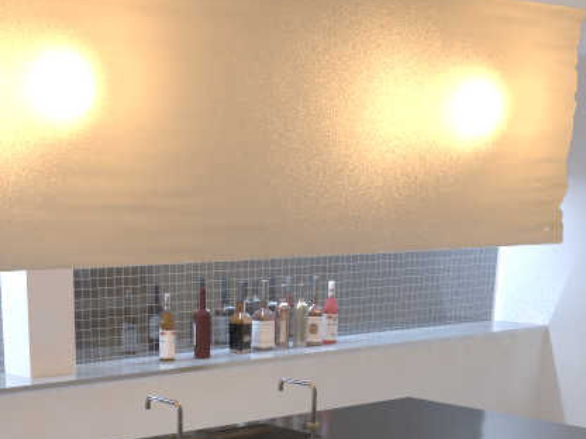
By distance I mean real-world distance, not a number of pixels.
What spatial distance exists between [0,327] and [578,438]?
1398 mm

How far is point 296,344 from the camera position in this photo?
11.3ft

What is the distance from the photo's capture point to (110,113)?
1.74 metres

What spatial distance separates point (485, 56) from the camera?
2280mm

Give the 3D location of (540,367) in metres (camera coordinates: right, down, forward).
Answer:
(0.83, 0.50, 4.06)

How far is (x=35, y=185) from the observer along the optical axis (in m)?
1.65

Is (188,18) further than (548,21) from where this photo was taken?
No

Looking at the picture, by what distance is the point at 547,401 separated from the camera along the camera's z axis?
4.04 meters

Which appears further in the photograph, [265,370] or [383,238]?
[265,370]

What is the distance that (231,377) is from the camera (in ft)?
10.3

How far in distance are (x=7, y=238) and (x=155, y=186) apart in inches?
10.3

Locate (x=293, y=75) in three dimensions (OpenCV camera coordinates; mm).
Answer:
(-4, -207, 1971)

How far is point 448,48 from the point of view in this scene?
2209 mm

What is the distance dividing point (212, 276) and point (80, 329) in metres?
0.45

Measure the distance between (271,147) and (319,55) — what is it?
0.54 ft

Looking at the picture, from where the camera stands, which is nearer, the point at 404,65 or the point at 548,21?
the point at 404,65

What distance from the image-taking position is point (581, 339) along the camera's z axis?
396 cm

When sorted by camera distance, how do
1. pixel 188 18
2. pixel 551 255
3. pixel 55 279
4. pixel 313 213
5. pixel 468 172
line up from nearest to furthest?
1. pixel 188 18
2. pixel 313 213
3. pixel 468 172
4. pixel 55 279
5. pixel 551 255

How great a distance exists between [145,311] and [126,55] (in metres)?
1.52

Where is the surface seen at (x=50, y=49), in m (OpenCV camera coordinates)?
(-0.33, -0.22, 1.67)

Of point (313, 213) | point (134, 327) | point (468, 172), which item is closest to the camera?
point (313, 213)

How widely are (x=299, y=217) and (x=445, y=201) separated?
0.36 meters

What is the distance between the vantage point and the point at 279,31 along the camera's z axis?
6.39 ft
